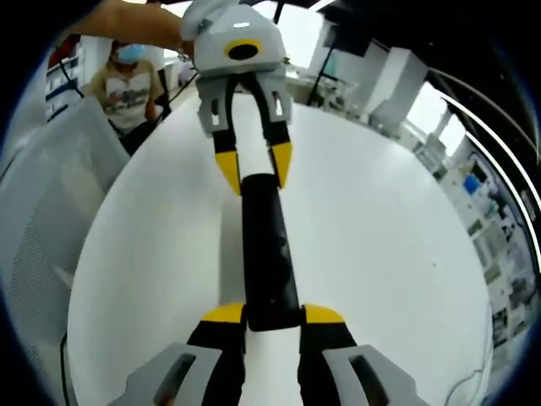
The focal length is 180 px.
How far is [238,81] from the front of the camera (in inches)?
5.80

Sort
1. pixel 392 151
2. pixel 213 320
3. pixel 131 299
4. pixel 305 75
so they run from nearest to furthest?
1. pixel 213 320
2. pixel 131 299
3. pixel 392 151
4. pixel 305 75

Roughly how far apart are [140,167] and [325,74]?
1.856 m

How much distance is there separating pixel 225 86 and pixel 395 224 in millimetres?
355

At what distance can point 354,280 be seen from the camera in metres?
0.201

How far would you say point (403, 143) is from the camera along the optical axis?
2.228m

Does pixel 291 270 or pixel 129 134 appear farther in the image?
pixel 129 134

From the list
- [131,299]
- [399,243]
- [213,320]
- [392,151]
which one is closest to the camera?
[213,320]

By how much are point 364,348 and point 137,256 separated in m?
0.214

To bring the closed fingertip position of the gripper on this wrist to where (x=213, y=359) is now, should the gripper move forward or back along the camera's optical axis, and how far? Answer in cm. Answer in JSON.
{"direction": "back", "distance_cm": 7.8}

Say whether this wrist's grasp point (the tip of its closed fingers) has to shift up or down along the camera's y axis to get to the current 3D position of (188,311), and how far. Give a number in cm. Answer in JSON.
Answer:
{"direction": "down", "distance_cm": 3.3}

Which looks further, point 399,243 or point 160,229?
point 399,243

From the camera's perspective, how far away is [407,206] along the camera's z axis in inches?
13.74

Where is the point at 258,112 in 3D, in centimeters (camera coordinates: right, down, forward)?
(-4.1, -30.1, 44.9)

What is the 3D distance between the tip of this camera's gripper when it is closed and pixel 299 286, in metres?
0.061

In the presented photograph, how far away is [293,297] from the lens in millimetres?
112

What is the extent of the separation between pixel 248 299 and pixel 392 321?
0.677 feet

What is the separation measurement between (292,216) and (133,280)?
212 millimetres

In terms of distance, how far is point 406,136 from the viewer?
7.099 feet

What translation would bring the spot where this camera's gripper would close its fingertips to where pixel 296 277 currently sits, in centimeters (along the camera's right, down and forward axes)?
(1.5, 1.0, 6.0)

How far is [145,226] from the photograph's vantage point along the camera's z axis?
0.177 m

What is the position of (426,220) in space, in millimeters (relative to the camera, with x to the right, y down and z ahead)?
(409, 7, 346)

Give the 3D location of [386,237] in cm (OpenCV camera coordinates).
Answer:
(19.7, 3.4, 26.3)

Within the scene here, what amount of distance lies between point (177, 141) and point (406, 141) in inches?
129.02

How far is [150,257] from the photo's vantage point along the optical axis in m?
0.158

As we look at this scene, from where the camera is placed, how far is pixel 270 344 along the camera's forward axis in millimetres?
138
